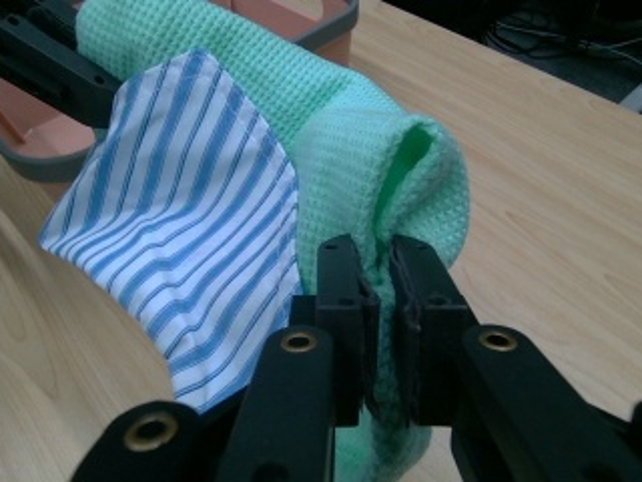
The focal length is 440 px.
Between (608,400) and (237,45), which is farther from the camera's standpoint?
(608,400)

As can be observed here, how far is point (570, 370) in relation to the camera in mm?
244

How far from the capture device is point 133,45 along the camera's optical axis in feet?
0.472

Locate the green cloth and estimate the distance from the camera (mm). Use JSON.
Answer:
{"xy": [384, 169], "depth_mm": 96}

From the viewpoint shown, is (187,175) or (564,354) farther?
(564,354)

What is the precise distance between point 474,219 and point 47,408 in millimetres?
291

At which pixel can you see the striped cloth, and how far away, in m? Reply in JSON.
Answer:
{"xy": [183, 211], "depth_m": 0.146}

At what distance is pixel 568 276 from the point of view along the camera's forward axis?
0.922 ft

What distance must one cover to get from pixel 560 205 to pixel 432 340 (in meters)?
0.295

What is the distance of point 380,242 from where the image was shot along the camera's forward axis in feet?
0.339

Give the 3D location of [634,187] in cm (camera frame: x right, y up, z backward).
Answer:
(24.1, 4.1, -32.4)

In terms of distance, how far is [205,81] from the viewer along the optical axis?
14.3 cm

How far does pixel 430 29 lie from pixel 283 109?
408mm

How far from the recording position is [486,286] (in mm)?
279

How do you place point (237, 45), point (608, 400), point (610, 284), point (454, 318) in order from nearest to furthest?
1. point (454, 318)
2. point (237, 45)
3. point (608, 400)
4. point (610, 284)

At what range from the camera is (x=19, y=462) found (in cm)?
22.9

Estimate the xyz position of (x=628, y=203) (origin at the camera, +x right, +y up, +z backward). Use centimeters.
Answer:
(23.0, 2.8, -31.6)

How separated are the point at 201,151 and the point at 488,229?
229mm

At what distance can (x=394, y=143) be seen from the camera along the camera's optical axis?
3.71 inches
